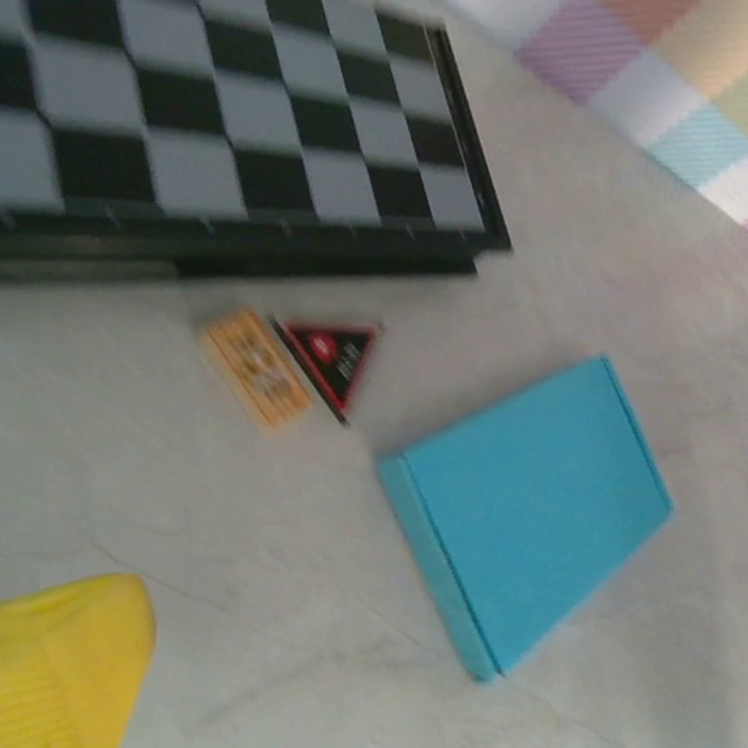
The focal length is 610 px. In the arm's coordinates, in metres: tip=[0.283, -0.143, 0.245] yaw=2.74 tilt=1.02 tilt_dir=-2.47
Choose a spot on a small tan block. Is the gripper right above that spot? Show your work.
Small tan block: pixel (257, 368)
Going straight down, the gripper lands at: (130, 622)
Offset right in the picture ~ 0.034 m
Offset up in the picture ~ 0.121 m
Picture right, in the arm's axes = (cos(yaw), sin(yaw)) = (cos(2.74), sin(2.74)) = (-0.920, 0.391)
Picture up, in the arm's axes = (-sin(yaw), cos(yaw)) = (-0.391, -0.920)
Move = offset right * picture right + offset up * picture up = 0.034 * (-0.920, 0.391) + 0.121 * (-0.391, -0.920) = (-0.079, -0.098) m
Target = tip + move = (0.283, -0.143) + (-0.079, -0.098) = (0.204, -0.241) m
Distance to move = sqrt((-0.079)**2 + (-0.098)**2) = 0.126 m
Lined up (within 0.02 m)? 0.126 >= 0.02, so no
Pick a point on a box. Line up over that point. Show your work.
Box: pixel (529, 507)
Going straight down, the gripper lands at: (130, 622)
Offset right in the picture ~ 0.201 m
Offset up in the picture ~ 0.066 m
Picture right, in the arm's axes = (cos(yaw), sin(yaw)) = (cos(2.74), sin(2.74)) = (-0.920, 0.391)
Picture up, in the arm's axes = (-sin(yaw), cos(yaw)) = (-0.391, -0.920)
Move = offset right * picture right + offset up * picture up = 0.201 * (-0.920, 0.391) + 0.066 * (-0.391, -0.920) = (-0.211, 0.018) m
Target = tip + move = (0.283, -0.143) + (-0.211, 0.018) = (0.072, -0.125) m
Distance to move = sqrt((-0.211)**2 + 0.018**2) = 0.212 m
Lined up before the move (within 0.02 m)? 0.212 >= 0.02, so no
